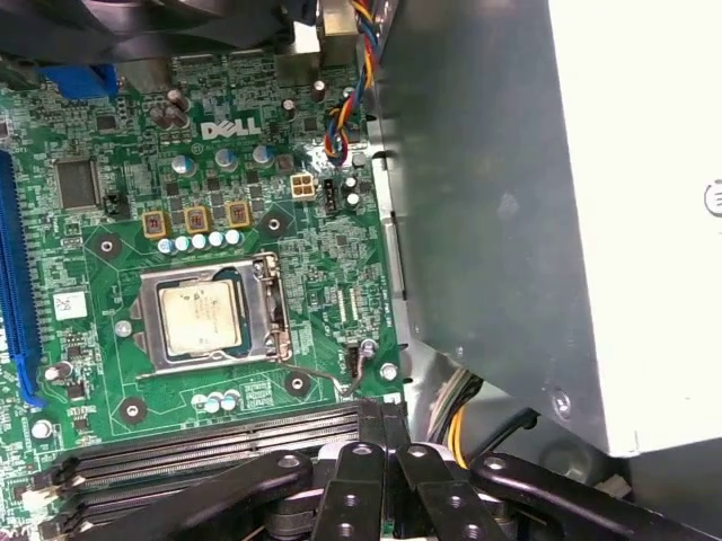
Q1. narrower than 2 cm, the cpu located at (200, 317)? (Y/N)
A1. N.

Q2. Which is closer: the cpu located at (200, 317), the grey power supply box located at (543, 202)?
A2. The grey power supply box.

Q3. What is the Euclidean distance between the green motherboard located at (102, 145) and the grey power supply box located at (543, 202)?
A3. 19.6 cm.

